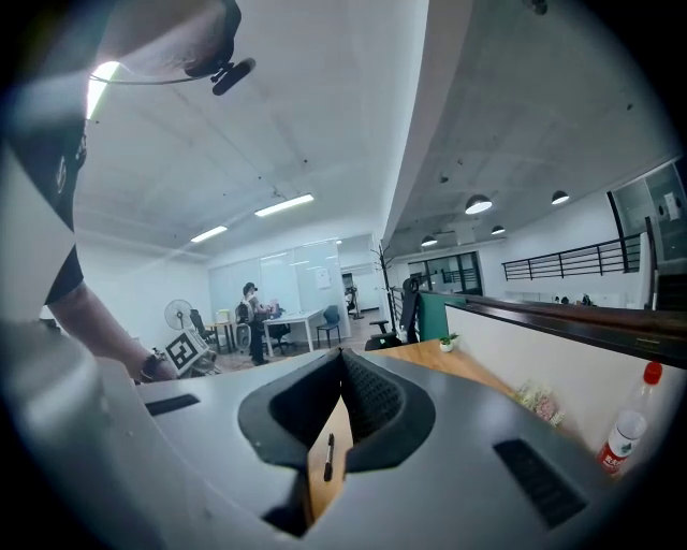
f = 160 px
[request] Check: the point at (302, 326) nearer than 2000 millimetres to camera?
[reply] no
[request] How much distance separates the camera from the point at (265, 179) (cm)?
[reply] 321.2 centimetres
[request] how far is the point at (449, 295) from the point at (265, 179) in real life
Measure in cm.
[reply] 403.0 centimetres
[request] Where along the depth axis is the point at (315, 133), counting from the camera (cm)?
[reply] 234.0 centimetres
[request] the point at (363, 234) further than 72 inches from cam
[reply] yes
